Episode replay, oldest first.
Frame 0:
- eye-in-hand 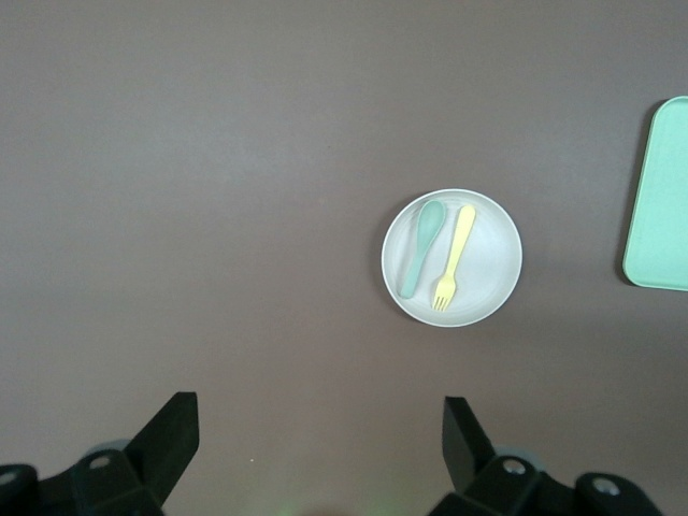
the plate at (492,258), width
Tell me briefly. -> The plate at (492,258): about 20.6 centimeters.
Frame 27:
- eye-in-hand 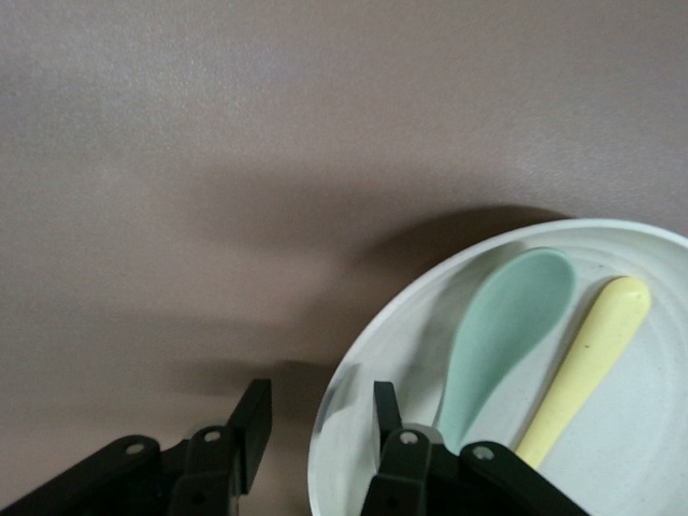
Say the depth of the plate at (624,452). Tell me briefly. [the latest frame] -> Depth: 20.3 centimeters.
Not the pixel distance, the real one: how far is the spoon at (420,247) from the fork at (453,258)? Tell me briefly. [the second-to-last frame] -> About 5.1 centimeters.
